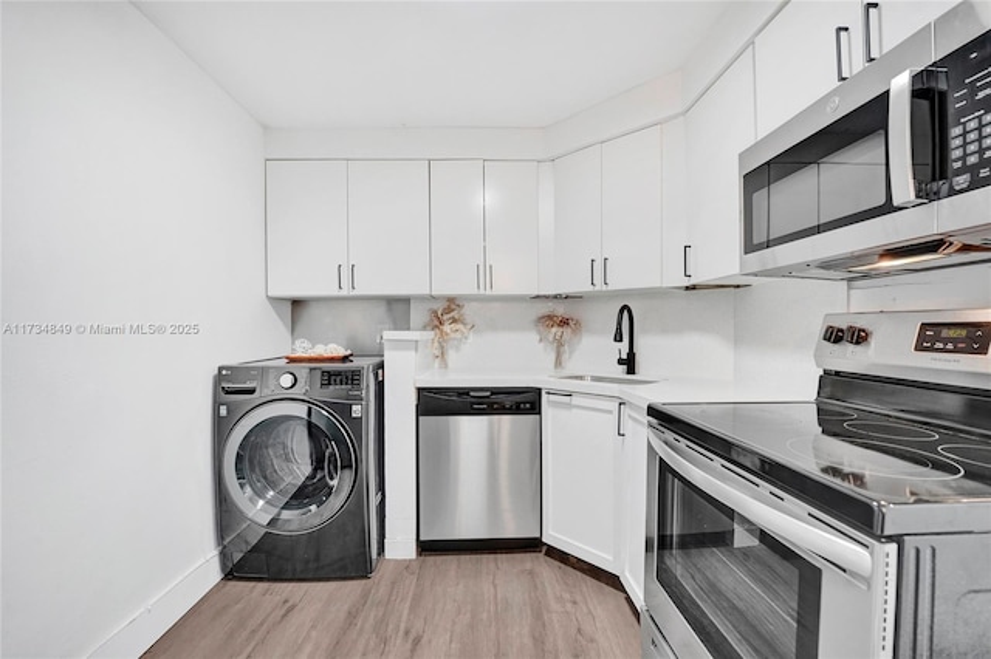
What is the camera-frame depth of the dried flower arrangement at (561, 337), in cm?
322.1
